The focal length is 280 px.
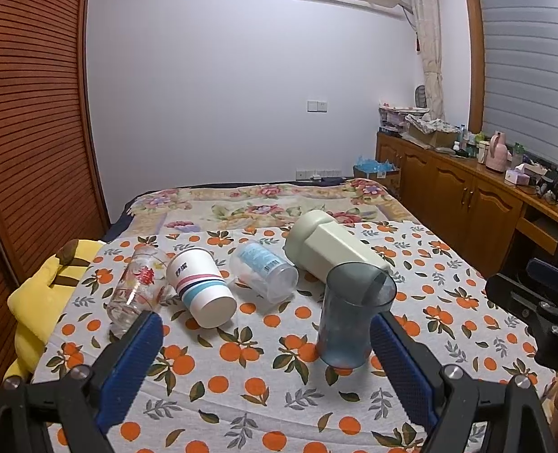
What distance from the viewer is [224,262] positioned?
0.431 m

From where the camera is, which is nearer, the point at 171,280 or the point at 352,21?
the point at 171,280

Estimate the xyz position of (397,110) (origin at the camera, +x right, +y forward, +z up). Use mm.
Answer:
(952, 1938, 931)

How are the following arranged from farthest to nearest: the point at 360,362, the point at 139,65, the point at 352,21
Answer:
the point at 352,21
the point at 139,65
the point at 360,362

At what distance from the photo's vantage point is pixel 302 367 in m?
0.261

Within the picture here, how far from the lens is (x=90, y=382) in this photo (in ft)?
0.197

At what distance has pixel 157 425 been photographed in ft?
0.607

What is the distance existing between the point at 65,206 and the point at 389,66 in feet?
8.480

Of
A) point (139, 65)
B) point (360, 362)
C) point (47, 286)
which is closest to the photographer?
point (360, 362)

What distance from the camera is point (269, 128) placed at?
2152 millimetres

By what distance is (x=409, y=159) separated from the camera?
6.239ft

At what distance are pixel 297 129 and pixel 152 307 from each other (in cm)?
212.9

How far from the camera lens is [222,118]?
80.22 inches

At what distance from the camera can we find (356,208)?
1.321 meters

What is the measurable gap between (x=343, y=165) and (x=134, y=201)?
5.838ft

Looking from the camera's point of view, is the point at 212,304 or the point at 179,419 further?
the point at 212,304

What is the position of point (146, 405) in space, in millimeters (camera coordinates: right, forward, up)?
(-126, 202, -171)

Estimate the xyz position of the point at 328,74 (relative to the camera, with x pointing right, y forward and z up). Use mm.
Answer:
(418, 2019, 1265)

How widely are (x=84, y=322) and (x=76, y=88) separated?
3.698 feet

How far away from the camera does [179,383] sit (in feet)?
0.761

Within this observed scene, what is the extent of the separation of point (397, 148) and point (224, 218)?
1.592m

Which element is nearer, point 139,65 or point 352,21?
point 139,65

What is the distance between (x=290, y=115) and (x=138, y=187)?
1411 mm
